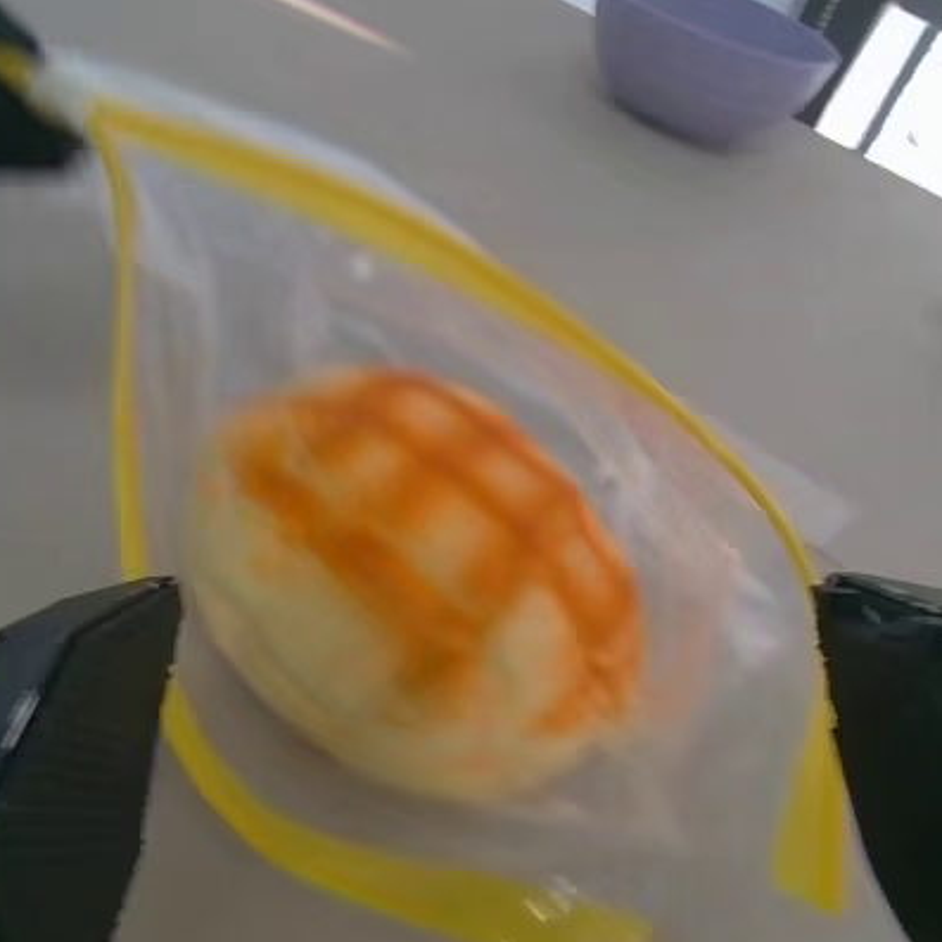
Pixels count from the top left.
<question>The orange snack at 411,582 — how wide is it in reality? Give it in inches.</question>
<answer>Approximately 2.5in.</answer>
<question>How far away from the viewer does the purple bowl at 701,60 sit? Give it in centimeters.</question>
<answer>That's 45.1cm.</answer>
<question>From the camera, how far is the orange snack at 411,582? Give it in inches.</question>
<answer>5.7in or so.</answer>
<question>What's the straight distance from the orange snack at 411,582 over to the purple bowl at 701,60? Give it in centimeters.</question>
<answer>About 41.4cm.</answer>
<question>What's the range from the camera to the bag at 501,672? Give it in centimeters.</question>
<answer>14.4cm, roughly.</answer>
